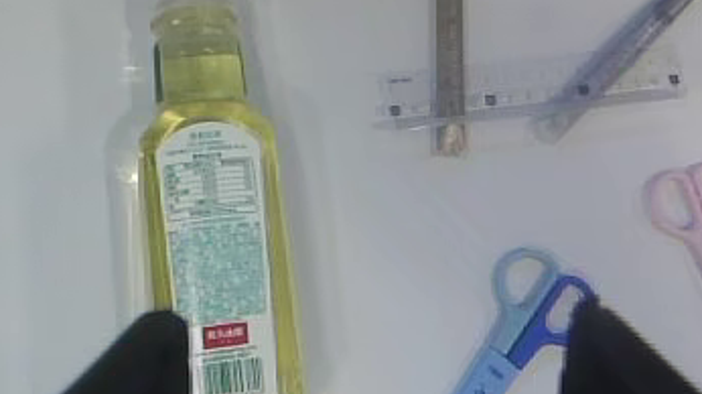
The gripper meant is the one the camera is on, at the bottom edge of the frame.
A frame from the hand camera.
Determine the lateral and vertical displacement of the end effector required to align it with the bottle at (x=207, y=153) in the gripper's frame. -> 6.8cm to the left; 9.3cm down
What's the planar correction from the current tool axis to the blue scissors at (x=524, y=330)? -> 7.4cm to the right; 19.4cm down
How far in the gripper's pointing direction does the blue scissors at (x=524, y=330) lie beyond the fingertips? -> 30.7cm
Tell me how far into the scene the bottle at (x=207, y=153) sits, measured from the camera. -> 42.0cm
